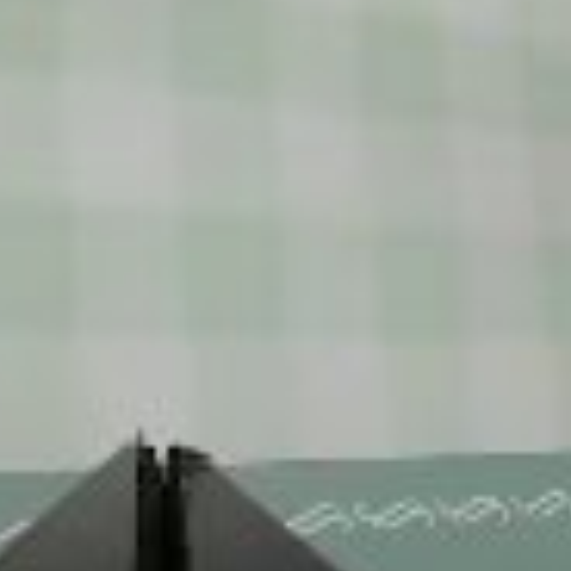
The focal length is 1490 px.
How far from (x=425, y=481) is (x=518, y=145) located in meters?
0.13

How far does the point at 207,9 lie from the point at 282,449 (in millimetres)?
143

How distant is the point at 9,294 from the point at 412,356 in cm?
14.9

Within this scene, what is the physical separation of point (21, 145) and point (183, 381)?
8.5 cm

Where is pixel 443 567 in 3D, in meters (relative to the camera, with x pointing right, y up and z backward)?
(0.052, -0.093, -0.495)

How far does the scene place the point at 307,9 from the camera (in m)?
0.50

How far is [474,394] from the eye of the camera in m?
0.52

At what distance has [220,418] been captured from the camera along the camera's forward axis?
453mm

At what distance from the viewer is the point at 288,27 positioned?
19.61 inches

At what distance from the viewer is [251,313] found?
468mm

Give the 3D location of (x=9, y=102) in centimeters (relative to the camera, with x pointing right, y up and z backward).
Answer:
(-8.0, 5.3, -43.0)

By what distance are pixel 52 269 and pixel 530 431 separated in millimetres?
192

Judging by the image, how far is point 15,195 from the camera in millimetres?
426

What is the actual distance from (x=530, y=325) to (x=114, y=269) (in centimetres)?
17.1

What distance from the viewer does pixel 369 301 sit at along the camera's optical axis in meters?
0.50

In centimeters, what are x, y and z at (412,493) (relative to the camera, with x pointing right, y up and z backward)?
(4.1, -6.8, -49.3)

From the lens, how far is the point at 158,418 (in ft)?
1.45

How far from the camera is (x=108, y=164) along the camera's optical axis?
44.6 centimetres
